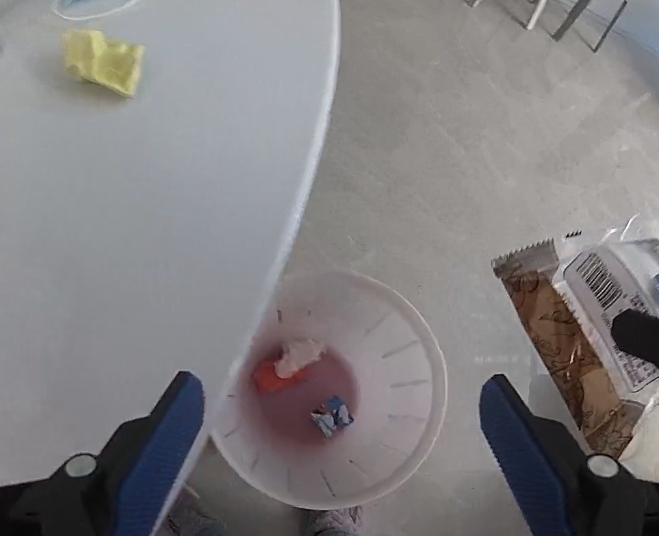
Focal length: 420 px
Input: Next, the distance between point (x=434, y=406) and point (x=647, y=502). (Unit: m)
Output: 0.387 m
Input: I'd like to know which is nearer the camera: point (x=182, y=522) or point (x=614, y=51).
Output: Point (x=182, y=522) is nearer the lens.
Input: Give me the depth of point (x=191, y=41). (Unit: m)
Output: Estimated at 0.245 m.
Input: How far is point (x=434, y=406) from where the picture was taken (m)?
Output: Roughly 0.429 m.
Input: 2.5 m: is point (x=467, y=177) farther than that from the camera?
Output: no
